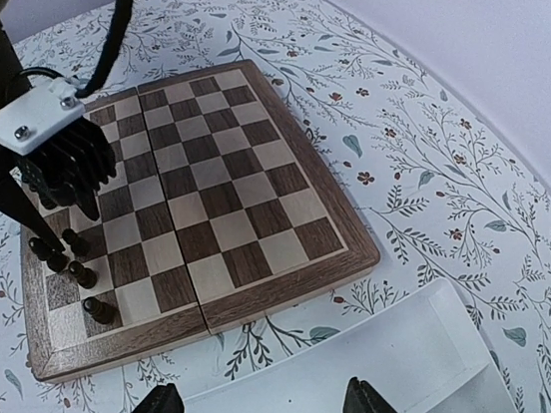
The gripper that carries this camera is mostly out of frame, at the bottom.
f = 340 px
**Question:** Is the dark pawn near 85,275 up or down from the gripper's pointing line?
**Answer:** down

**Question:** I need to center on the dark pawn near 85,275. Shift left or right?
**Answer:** left

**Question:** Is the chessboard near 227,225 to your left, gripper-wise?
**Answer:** Yes

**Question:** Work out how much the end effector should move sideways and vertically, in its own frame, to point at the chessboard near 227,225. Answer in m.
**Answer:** left by 0.023; down by 0.026

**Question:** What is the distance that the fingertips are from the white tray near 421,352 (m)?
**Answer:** 0.201

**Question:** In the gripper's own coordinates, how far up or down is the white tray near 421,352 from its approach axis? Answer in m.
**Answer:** down by 0.105

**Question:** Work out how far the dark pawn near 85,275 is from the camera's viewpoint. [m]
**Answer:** 0.228

